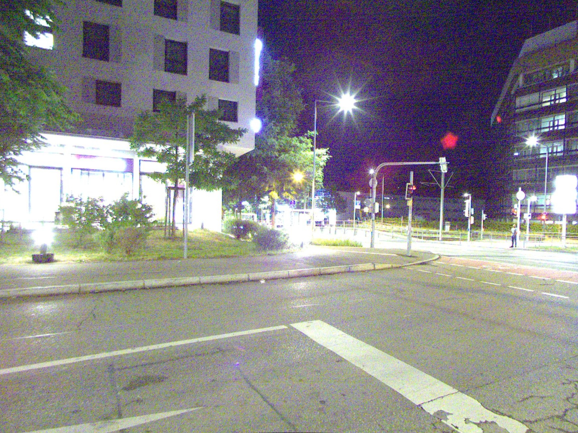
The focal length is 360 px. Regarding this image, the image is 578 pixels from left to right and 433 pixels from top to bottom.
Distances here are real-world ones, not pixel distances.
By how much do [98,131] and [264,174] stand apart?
15845mm

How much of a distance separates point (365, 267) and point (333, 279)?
253 centimetres

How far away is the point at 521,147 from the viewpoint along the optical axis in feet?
187

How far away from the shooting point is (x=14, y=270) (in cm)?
690

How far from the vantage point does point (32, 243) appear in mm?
10776

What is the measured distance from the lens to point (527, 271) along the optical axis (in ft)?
33.8

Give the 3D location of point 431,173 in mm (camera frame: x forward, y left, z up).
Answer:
(41356, -16694, 4900)

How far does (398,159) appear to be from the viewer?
75.8ft

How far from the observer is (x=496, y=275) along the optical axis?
9.40 metres

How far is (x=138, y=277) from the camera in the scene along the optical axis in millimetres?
6924

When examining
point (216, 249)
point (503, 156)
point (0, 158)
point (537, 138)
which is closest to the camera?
point (0, 158)

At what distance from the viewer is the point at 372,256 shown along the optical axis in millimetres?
12202

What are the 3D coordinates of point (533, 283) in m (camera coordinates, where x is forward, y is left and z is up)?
(8.41, -5.85, -1.54)

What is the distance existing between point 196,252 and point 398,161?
54.7 ft

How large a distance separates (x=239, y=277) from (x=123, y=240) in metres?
3.64

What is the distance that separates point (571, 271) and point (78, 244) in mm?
14948

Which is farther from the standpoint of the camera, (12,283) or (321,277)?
(321,277)

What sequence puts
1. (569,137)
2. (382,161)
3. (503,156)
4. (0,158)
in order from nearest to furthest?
(0,158)
(382,161)
(569,137)
(503,156)

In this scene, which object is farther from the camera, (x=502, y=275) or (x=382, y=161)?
(x=382, y=161)

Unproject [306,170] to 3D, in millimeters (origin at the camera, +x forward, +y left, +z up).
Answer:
(32149, -1635, 3965)

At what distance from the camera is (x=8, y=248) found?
947 centimetres

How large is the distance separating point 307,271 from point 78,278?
4.99 metres

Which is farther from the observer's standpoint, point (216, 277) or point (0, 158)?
point (0, 158)
